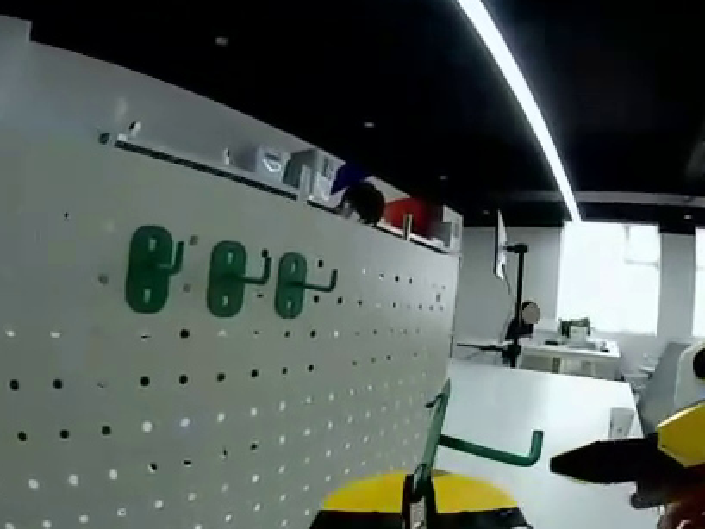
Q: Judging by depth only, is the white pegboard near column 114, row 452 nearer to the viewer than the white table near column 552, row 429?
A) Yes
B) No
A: A) Yes
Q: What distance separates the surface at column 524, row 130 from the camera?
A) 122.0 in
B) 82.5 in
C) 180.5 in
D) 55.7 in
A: A) 122.0 in
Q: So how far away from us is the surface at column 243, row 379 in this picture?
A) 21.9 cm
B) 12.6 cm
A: A) 21.9 cm
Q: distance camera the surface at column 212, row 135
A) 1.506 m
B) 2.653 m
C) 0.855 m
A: B) 2.653 m
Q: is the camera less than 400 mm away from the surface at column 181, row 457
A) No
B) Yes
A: B) Yes
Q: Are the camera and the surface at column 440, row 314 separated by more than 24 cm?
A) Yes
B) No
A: A) Yes
